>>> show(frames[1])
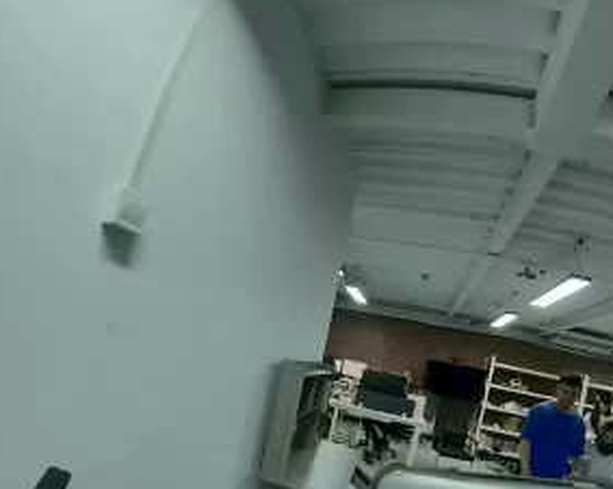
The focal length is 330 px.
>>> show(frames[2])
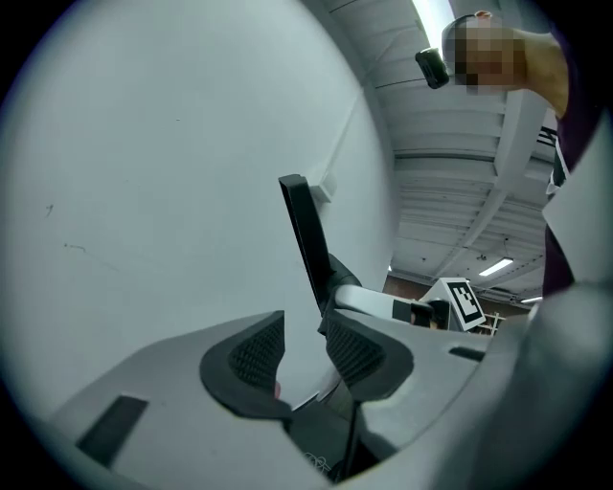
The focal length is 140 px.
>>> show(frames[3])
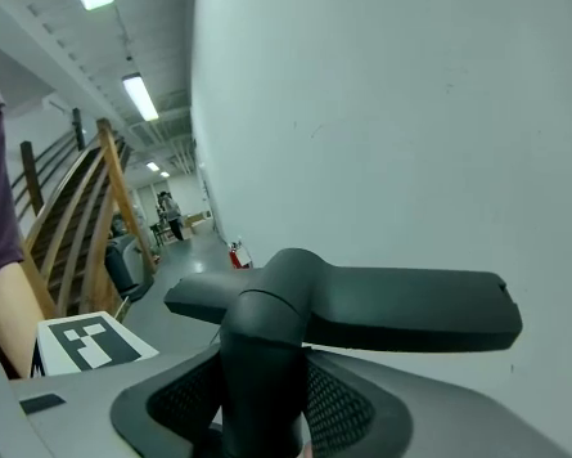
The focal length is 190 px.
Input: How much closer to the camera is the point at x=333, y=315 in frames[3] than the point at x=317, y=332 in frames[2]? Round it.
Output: 54 centimeters
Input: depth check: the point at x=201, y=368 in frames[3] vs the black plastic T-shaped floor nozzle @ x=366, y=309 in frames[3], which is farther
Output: the black plastic T-shaped floor nozzle @ x=366, y=309 in frames[3]
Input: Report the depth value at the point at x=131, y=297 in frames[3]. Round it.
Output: 166 centimeters
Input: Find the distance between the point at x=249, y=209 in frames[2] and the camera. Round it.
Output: 30 centimeters
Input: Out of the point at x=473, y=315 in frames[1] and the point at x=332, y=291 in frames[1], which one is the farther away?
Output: the point at x=473, y=315 in frames[1]
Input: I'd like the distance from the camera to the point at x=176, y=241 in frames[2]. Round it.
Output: 20 centimeters
